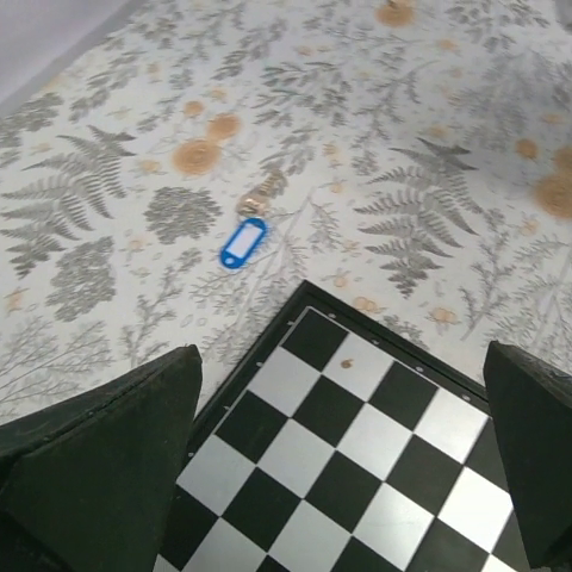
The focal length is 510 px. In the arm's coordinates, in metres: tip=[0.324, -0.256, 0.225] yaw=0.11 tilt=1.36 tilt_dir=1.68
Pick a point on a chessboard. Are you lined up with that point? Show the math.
Chessboard: pixel (340, 479)
Going straight down, the gripper lands at: (347, 466)
Error right in the image ≈ -0.004 m
Error up in the image ≈ -0.008 m
Image right, in the arm's axes = (cos(yaw), sin(yaw)) = (cos(0.11), sin(0.11)) = (0.994, 0.110)
Image up, in the arm's axes = (-sin(yaw), cos(yaw)) = (-0.110, 0.994)
Move = error right · image right + error up · image up = -0.004 · (0.994, 0.110) + (-0.008) · (-0.110, 0.994) = (-0.003, -0.008) m
Goal = tip + move = (0.324, -0.256) + (-0.003, -0.008) = (0.321, -0.264) m
Distance to move = √((-0.003)² + (-0.008)²) = 0.009 m
Lined up (within 0.02 m)? 0.009 < 0.02, so yes
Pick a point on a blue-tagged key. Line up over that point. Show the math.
Blue-tagged key: pixel (242, 244)
Going straight down, the gripper lands at: (347, 466)
Error right in the image ≈ -0.084 m
Error up in the image ≈ 0.171 m
Image right, in the arm's axes = (cos(yaw), sin(yaw)) = (cos(0.11), sin(0.11)) = (0.994, 0.110)
Image up, in the arm's axes = (-sin(yaw), cos(yaw)) = (-0.110, 0.994)
Move = error right · image right + error up · image up = -0.084 · (0.994, 0.110) + 0.171 · (-0.110, 0.994) = (-0.102, 0.161) m
Goal = tip + move = (0.324, -0.256) + (-0.102, 0.161) = (0.222, -0.095) m
Distance to move = √((-0.102)² + 0.161²) = 0.191 m
Lined up before moving (within 0.02 m)? 0.191 ≥ 0.02, so no
